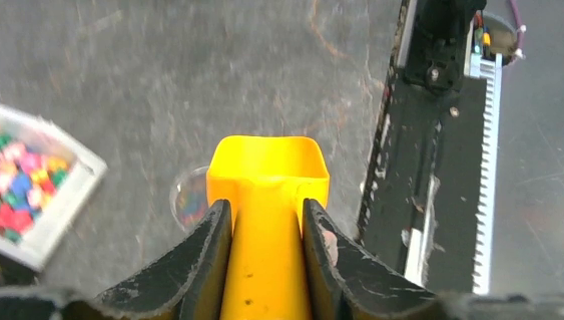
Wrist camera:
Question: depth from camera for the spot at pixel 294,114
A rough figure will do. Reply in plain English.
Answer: That's 51 cm.

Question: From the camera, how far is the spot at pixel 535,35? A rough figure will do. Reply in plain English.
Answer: Roughly 58 cm from the viewpoint.

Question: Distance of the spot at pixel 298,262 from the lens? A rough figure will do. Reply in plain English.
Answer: Looks like 13 cm.

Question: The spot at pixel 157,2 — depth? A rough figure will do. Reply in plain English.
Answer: I'd estimate 60 cm.

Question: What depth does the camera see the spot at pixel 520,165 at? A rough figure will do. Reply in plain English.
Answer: The depth is 49 cm.

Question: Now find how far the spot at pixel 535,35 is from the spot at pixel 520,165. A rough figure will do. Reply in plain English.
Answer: About 21 cm, straight-line.

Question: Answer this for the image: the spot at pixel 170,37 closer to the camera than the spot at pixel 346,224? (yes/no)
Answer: no

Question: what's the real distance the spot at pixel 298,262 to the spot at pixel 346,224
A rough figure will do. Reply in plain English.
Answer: About 33 cm.

